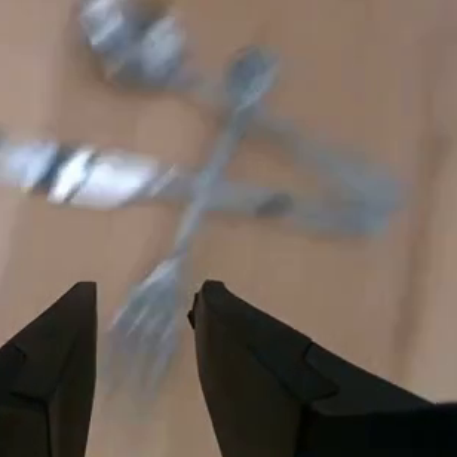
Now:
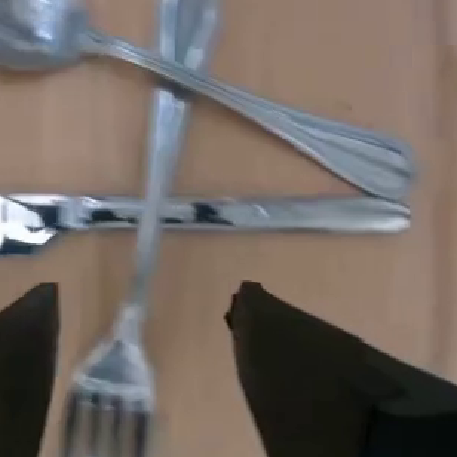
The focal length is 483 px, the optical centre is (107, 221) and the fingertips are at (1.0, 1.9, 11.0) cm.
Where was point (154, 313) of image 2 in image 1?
[188, 265]
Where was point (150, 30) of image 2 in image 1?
[222, 81]
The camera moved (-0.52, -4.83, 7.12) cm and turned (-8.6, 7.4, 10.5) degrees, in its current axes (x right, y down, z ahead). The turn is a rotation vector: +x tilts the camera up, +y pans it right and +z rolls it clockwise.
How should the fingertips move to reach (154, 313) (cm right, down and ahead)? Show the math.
Same point in image 1: (188, 265)
Lens distortion: small
Corrected for the turn = (188, 265) rotated by (8.6, -7.4, -10.5) degrees = (125, 183)
Parallax in y = 183 - 313 = -130 px
Pixels from centre = 183 - 221 = -38 px
Depth = (focal length * move down - pixels from centre * move ahead) / parallax = (483 * (-4.83) - (-38) * 7.12) / (-130) = (-2332.89 - (-270.56)) / (-130) = -2062.33 / (-130) = 15.9 cm
Right of the camera = (x - centre x) * depth / focal length = (154 - 107) * 15.9 / 483 = 1.5 cm
Down from the camera = (y - centre y) * depth / focal length = (313 - 221) * 15.9 / 483 = 3.0 cm
From the fingertips = (right, down, depth) - fingertips = (1.5, 3.0, 15.9) - (1.0, 1.9, 11.0) = (0.5, 1.1, 4.9) cm
Between the fingers? no
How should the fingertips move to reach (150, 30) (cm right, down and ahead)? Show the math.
Same point in image 1: (222, 81)
Lens distortion: small
Corrected for the turn = (222, 81) rotated by (8.6, -7.4, -10.5) degrees = (128, -12)
Parallax in y = -12 - 30 = -42 px
Pixels from centre = -12 - 221 = -233 px
Depth = (focal length * move down - pixels from centre * move ahead) / parallax = (483 * (-4.83) - (-233) * 7.12) / (-42) = (-2332.89 - (-1658.96)) / (-42) = -673.93 / (-42) = 16.0 cm
Right of the camera = (x - centre x) * depth / focal length = (150 - 107) * 16.0 / 483 = 1.4 cm
Down from the camera = (y - centre y) * depth / focal length = (30 - 221) * 16.0 / 483 = -6.3 cm
From the fingertips = (right, down, depth) - fingertips = (1.4, -6.3, 16.0) - (1.0, 1.9, 11.0) = (0.4, -8.2, 5.0) cm
Between the fingers? no
